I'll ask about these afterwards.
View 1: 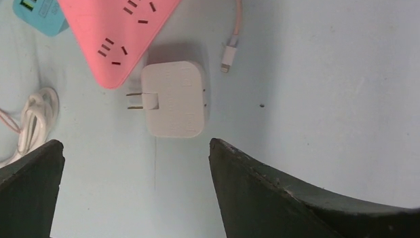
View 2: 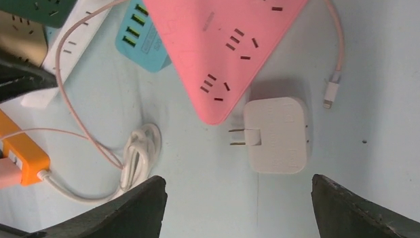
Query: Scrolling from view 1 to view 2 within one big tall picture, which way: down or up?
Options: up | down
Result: up
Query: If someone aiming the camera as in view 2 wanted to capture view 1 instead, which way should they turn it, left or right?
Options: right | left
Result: right
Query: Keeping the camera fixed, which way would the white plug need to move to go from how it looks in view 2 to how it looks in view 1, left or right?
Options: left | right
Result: left
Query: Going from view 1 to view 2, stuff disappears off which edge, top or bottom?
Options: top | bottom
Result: bottom
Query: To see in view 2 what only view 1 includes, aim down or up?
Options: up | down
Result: down
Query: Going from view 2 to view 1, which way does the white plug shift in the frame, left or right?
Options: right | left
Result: left
